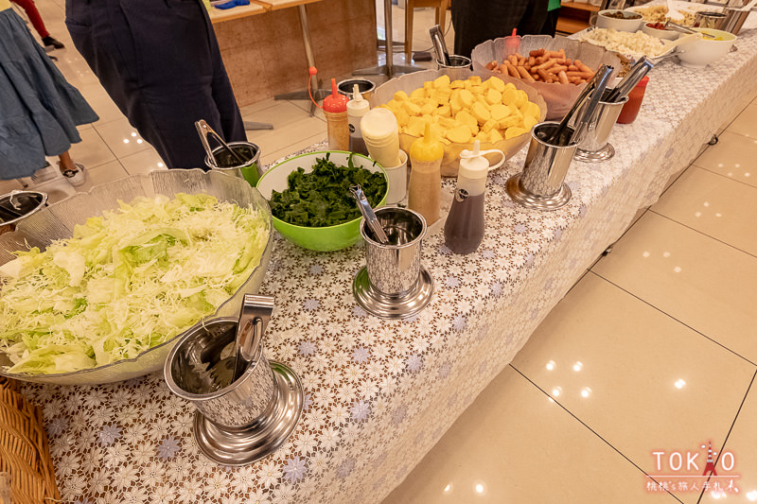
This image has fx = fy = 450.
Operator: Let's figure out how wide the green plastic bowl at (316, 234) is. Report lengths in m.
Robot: approx. 0.220 m
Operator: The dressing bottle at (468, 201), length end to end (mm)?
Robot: approx. 203 mm
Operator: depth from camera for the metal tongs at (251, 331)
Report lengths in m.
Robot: approx. 0.556 m
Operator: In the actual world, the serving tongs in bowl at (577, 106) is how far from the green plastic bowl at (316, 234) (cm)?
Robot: approx. 57.3 cm
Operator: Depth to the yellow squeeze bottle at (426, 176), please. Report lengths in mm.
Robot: approx. 842 mm
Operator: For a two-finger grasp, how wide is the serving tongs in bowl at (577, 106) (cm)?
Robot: approx. 4.2 cm
